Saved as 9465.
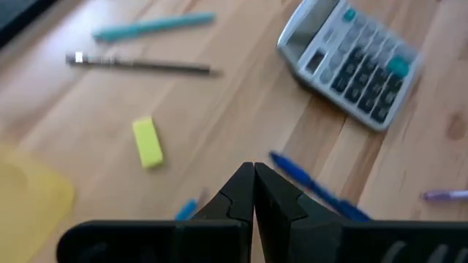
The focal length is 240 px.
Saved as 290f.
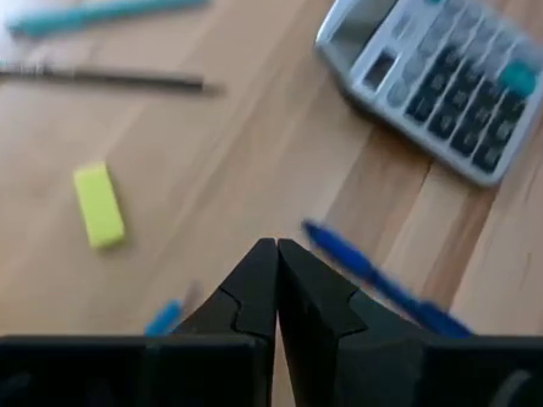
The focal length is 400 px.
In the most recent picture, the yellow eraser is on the left.
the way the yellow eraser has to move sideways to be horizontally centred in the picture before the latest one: right.
